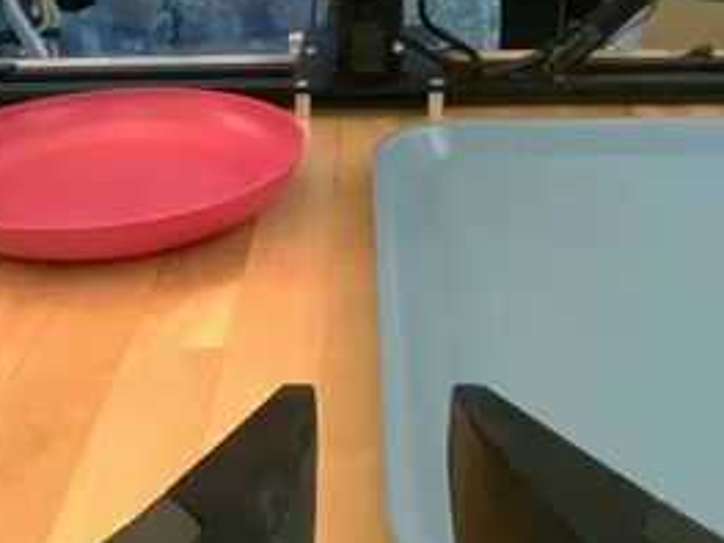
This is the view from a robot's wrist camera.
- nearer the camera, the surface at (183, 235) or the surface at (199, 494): The surface at (199, 494)
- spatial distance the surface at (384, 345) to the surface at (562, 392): 79 millimetres
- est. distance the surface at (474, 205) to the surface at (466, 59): 271 millimetres
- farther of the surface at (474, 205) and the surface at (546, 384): The surface at (474, 205)
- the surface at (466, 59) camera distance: 788 millimetres
